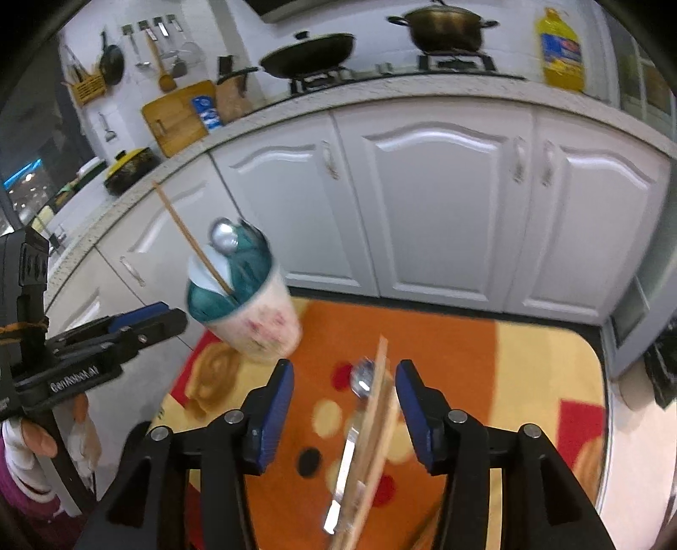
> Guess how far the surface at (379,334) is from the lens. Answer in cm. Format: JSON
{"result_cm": 31.6}
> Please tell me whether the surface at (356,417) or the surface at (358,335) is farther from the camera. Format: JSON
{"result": "surface at (358,335)"}
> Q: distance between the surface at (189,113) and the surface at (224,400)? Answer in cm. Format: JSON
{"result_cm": 113.1}
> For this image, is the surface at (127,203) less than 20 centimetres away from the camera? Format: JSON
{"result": false}
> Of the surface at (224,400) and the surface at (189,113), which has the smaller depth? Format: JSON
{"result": "surface at (224,400)"}
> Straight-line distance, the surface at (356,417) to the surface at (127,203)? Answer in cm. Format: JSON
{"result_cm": 69.4}
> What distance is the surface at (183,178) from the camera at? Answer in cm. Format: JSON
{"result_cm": 61.8}
